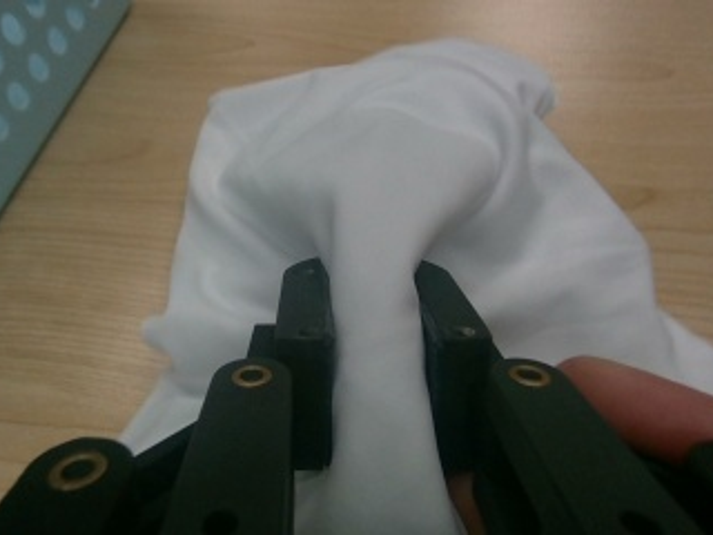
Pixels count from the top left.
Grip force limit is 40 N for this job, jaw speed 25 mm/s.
Input: Compared to the white cloth at x=408, y=168, how much farther from the lens is pixel x=301, y=94 (cm)? Roughly is fine. Use a full sentence.
Output: From the camera, pixel x=301, y=94 is more distant than the white cloth at x=408, y=168 by 5 centimetres.
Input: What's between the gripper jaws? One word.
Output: Cloth
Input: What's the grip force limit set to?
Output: The grip force limit is 40 N.
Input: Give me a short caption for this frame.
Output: Gripper pinching white fabric
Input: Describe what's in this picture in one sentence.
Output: A black two-jaw gripper is pinching a fold of white cloth on a light wood-grain surface, with part of a perforated grey-green object at the top left and a fingertip at the lower right.
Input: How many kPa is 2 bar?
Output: 200 kPa
